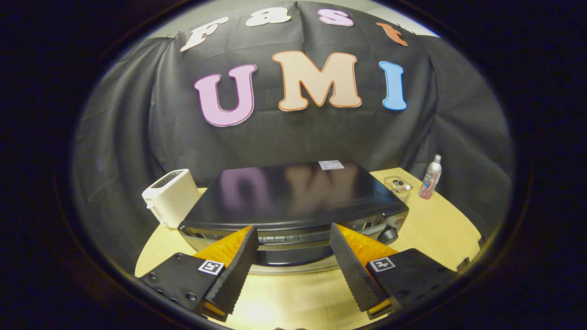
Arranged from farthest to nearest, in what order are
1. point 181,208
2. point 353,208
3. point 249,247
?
point 181,208 > point 353,208 > point 249,247

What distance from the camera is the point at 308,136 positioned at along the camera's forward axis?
1.998ft

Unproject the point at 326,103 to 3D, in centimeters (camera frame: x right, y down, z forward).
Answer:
(11.9, -31.2, 54.1)

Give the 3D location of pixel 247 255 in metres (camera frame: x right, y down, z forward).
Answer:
(-0.040, 0.078, 0.099)

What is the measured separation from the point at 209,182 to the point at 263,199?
24.16 inches

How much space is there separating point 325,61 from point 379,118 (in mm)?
379

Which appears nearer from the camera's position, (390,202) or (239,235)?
(239,235)

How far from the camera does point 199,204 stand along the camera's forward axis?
0.207 m

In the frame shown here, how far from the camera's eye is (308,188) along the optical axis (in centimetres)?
24.7

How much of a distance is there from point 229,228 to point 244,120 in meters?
0.524

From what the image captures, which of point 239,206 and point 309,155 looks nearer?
point 239,206

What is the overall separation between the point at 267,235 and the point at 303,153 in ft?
1.703

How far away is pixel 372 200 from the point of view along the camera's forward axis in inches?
7.80

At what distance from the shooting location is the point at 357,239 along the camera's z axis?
108 mm

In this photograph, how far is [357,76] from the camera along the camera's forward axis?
47.9 cm

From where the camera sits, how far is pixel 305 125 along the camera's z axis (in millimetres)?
585

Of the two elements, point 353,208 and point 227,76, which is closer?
point 353,208

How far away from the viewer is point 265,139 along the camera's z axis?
1.974 ft

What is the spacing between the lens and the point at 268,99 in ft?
1.706

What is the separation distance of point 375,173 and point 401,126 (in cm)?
32.0

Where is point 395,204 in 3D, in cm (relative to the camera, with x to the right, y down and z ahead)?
(14.6, 5.7, 18.1)

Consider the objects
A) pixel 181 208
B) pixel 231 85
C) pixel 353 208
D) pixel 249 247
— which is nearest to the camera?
pixel 249 247

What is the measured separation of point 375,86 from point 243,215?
0.727 meters
